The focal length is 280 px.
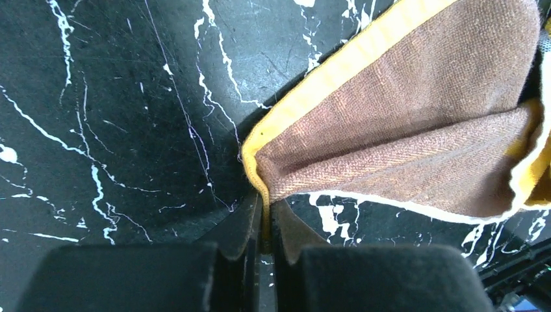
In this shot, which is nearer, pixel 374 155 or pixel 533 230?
pixel 374 155

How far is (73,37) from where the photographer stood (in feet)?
0.314

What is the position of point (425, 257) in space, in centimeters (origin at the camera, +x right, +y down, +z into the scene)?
(1.8, 1.2, 3.2)

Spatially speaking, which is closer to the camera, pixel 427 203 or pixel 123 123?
pixel 123 123

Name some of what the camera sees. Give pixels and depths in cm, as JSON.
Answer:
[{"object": "brown towel", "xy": [403, 143], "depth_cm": 15.0}]

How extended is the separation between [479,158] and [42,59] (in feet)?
0.763

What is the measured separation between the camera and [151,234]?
146 mm

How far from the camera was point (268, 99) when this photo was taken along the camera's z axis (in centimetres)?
13.1

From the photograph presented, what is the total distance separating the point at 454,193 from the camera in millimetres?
197

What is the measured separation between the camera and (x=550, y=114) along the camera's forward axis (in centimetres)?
16.7

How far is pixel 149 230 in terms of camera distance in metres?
0.144

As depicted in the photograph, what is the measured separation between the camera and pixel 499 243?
300 millimetres

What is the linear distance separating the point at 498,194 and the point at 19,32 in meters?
0.287

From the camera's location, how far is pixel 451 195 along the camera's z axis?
0.197 m

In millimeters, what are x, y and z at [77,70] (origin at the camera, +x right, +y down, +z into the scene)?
(-70, -32, 101)

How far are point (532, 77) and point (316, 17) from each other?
146mm

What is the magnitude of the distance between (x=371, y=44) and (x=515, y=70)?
86 millimetres

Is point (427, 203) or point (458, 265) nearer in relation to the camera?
point (458, 265)
